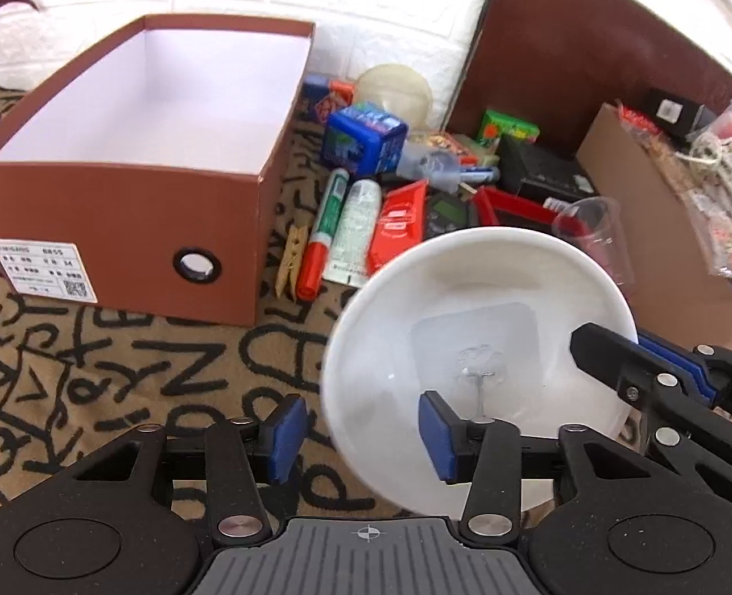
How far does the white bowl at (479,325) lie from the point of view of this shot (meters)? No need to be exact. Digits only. 0.16
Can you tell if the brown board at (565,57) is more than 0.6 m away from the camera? No.
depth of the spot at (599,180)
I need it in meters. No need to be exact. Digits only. 0.39
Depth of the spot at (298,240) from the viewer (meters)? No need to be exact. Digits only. 0.29
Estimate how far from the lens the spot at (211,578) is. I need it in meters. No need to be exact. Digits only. 0.05
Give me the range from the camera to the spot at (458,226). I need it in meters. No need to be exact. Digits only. 0.33
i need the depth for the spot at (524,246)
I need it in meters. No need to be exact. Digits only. 0.12
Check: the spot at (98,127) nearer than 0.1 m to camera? No.
